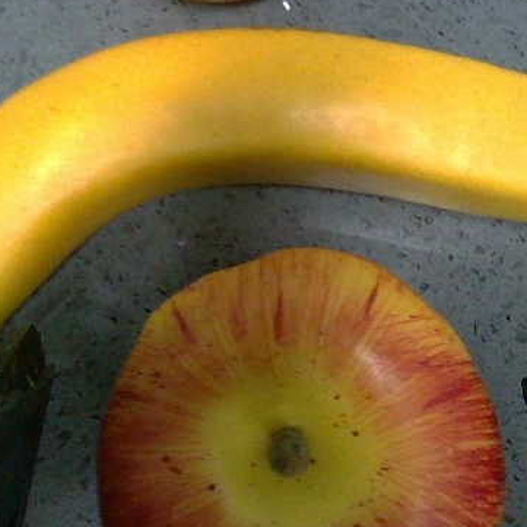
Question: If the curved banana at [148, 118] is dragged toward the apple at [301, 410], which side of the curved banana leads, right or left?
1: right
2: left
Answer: 1

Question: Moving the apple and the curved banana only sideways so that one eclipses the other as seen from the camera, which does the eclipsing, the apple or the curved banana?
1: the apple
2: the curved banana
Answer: 1

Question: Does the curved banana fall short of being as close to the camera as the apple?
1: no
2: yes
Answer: 2

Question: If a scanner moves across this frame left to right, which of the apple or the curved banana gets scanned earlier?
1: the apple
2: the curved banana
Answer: 2

